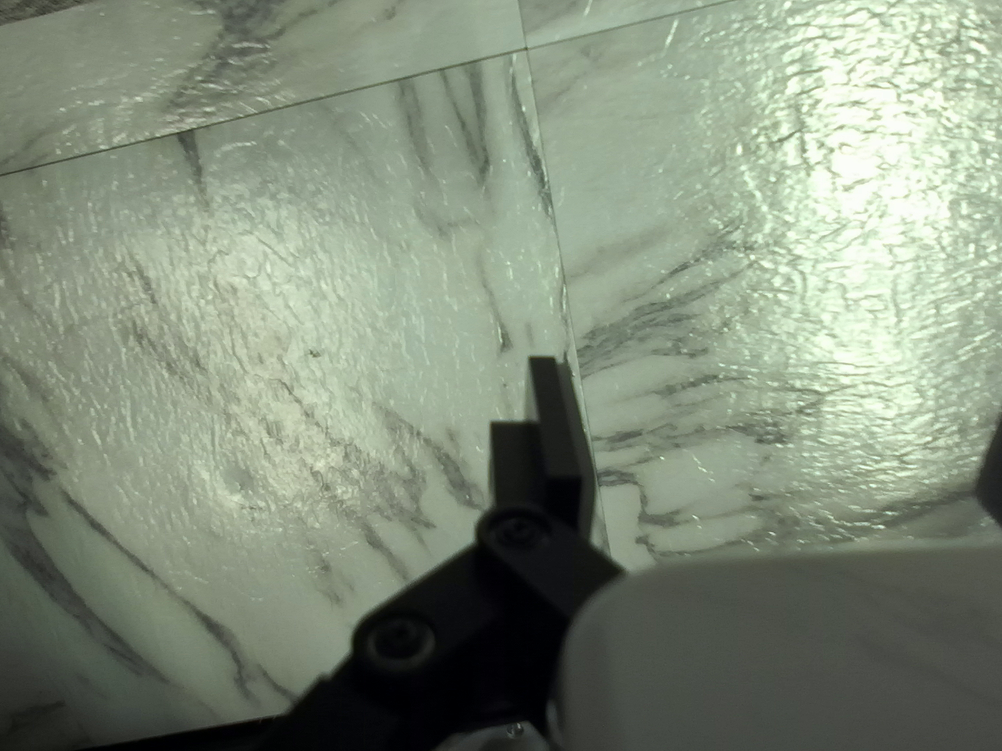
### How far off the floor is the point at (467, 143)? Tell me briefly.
Its height is 0.0 cm.

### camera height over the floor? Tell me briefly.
The camera is at 29.3 cm.

